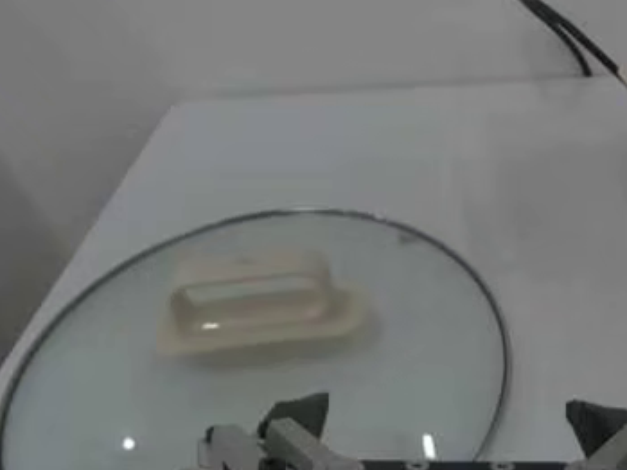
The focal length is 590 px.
camera range to the point at (x=574, y=58) (m) = 0.61
the point at (x=622, y=298) → the point at (x=76, y=361) length (m) = 0.34
the point at (x=148, y=94) observed depth (m) = 0.68
deeper of the point at (x=108, y=230) and the point at (x=76, y=361) = point at (x=108, y=230)
depth of the point at (x=626, y=277) (m) = 0.36
